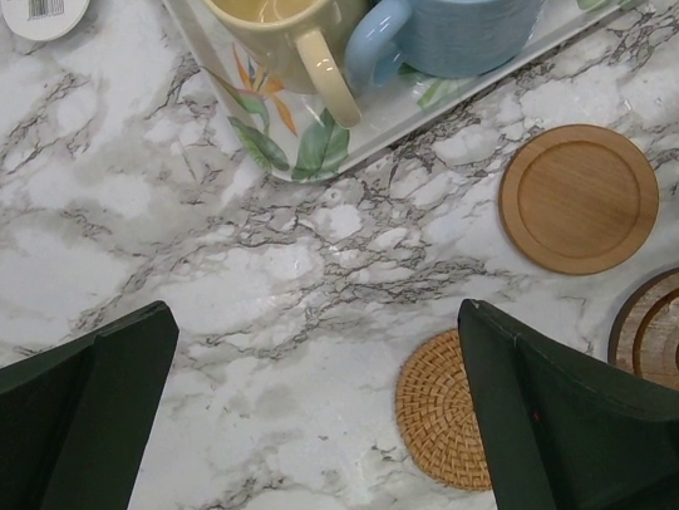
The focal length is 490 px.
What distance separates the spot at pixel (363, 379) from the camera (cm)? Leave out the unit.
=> 31.4
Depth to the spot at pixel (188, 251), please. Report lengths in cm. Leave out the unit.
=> 33.2
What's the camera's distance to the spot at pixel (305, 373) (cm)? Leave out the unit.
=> 31.9
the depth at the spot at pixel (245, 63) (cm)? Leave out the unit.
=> 32.3
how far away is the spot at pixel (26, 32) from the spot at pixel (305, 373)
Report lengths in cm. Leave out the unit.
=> 29.8
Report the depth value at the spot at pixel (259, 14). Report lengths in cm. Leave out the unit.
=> 30.6
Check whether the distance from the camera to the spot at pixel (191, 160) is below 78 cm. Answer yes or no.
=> yes
